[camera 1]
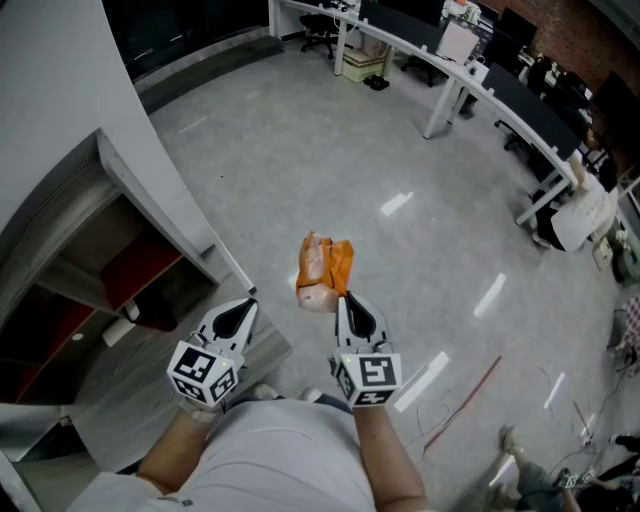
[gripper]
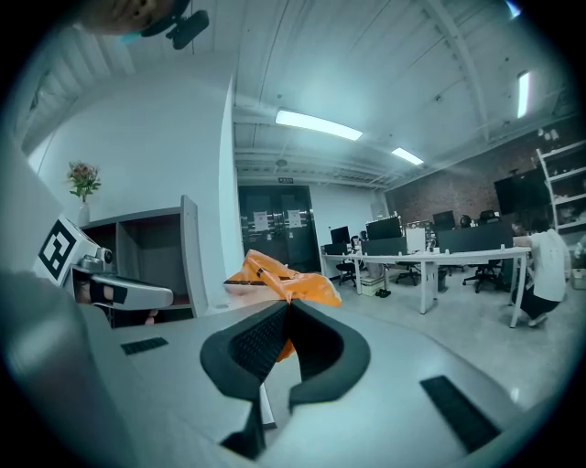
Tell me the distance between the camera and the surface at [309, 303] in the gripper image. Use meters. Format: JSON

{"estimate_m": 0.10}

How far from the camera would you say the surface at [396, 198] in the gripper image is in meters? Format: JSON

{"estimate_m": 3.91}

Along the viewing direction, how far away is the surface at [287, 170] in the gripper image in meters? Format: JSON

{"estimate_m": 3.17}

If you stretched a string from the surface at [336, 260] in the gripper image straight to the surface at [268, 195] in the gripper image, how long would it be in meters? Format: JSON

{"estimate_m": 2.48}

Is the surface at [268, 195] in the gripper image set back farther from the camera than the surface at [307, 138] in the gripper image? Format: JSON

{"estimate": true}

